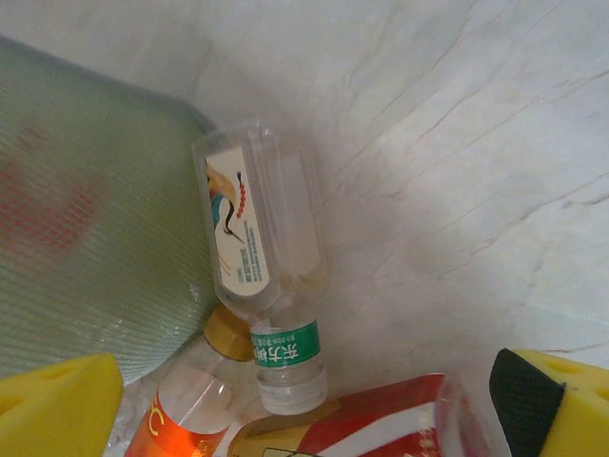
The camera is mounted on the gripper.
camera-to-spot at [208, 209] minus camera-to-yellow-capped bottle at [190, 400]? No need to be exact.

Just about -4 cm.

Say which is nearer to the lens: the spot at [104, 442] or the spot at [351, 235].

Going with the spot at [104, 442].

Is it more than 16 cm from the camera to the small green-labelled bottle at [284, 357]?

yep

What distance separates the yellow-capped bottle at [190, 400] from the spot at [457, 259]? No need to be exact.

The distance is about 19 cm.

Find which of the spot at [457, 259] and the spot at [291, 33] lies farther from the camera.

Farther: the spot at [291, 33]

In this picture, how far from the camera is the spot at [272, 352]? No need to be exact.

I'd estimate 21 cm.

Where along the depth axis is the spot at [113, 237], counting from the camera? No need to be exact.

Estimated at 18 cm.

